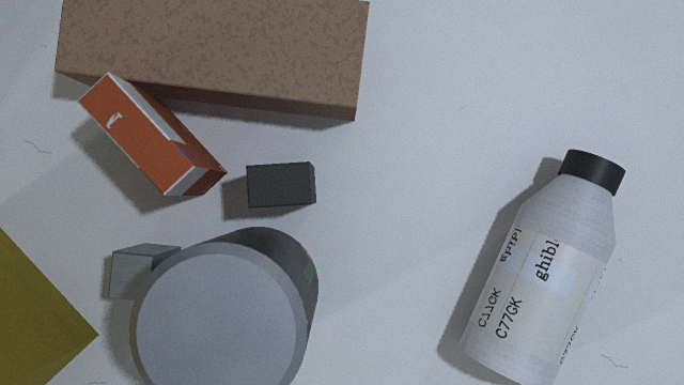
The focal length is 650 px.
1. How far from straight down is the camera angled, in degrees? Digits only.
0
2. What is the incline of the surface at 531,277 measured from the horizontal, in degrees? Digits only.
30
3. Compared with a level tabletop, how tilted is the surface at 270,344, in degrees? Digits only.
0
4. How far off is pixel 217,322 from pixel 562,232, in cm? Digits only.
17.0
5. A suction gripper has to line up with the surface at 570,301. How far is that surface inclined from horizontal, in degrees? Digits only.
20
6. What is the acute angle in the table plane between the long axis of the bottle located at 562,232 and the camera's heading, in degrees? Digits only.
23
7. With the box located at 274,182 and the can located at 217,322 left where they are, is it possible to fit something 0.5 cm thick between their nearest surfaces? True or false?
true
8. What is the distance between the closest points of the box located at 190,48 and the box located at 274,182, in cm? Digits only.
2.7
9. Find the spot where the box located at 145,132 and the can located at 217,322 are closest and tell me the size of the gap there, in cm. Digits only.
2.6
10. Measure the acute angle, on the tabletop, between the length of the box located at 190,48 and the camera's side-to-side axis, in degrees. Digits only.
7
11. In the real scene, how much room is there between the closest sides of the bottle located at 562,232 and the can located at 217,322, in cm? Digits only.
7.6
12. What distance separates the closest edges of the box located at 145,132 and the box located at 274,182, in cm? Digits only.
1.8
